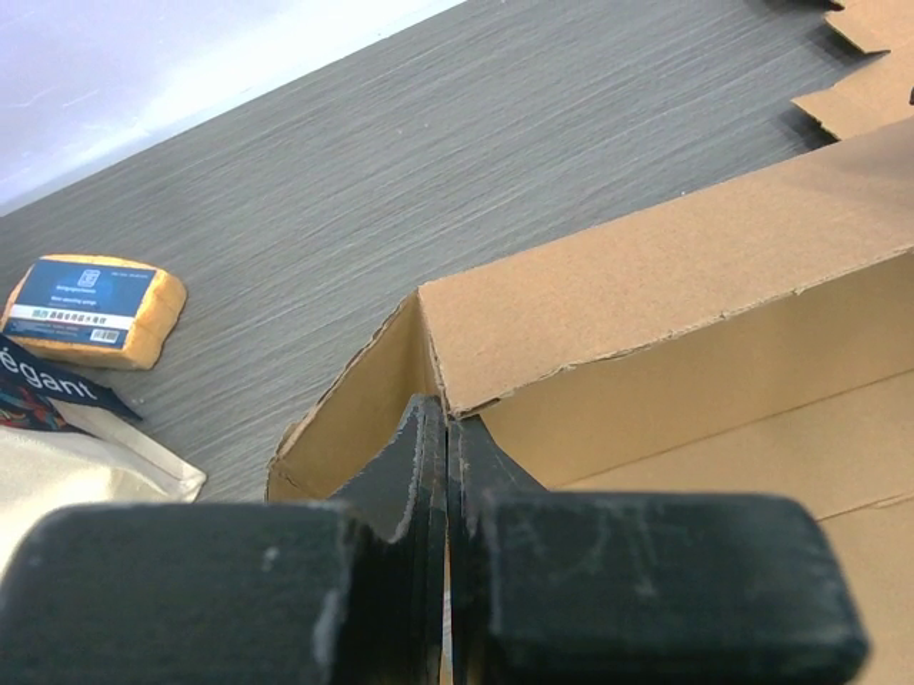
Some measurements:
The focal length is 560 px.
Considering the box at x=706, y=293 and the cardboard at x=871, y=99, the one nearest the gripper tips turns out to be the box.
